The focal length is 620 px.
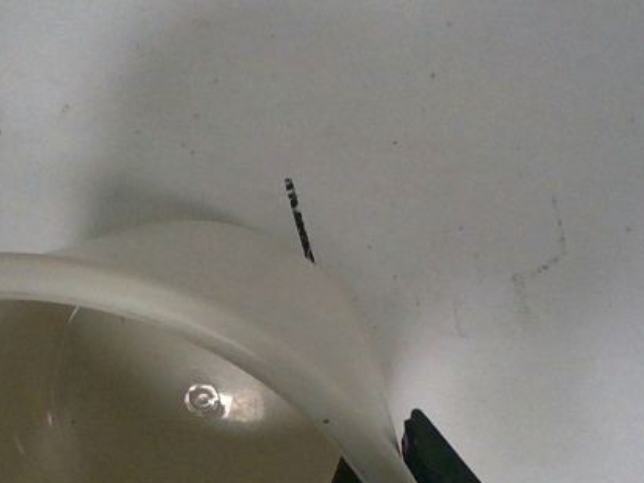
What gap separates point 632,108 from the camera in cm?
14.2

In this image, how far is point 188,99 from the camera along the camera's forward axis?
0.155 m

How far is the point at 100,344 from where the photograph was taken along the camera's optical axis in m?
0.148

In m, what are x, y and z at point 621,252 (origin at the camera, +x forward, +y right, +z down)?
(0.143, 0.069, 0.003)

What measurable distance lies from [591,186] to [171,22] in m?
0.108

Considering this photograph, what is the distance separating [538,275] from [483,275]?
1.2 centimetres

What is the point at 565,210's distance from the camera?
5.68 inches

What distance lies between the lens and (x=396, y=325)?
150 millimetres

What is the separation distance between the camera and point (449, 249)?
14.8 cm

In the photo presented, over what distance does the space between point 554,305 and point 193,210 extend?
0.090 metres

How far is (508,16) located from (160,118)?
0.086m

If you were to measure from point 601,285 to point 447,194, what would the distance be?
0.041m

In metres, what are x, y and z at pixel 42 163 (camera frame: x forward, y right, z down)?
(0.161, -0.072, -0.020)

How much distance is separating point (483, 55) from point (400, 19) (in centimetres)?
2.1

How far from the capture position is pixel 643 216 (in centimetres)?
14.2

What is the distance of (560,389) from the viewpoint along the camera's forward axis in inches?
5.72

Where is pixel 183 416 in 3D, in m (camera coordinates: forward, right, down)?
(0.149, -0.034, 0.043)

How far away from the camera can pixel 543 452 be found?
146mm
